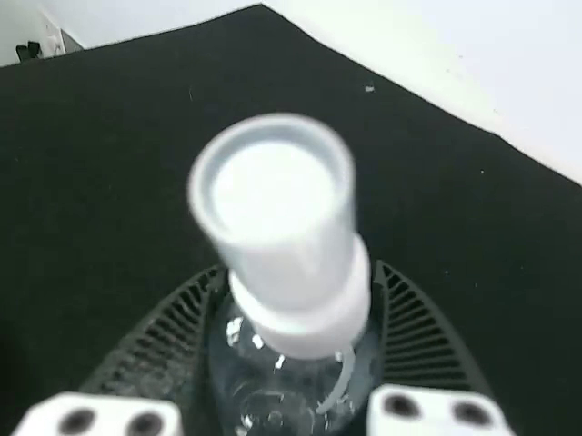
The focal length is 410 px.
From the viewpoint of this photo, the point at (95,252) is 0.207 m away.
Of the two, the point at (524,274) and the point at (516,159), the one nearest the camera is the point at (524,274).
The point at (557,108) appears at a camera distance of 0.298 m.
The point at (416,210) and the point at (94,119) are 0.218 m apart.
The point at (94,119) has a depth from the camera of 0.279 m.
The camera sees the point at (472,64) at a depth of 0.329 m.
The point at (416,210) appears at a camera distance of 0.249 m.
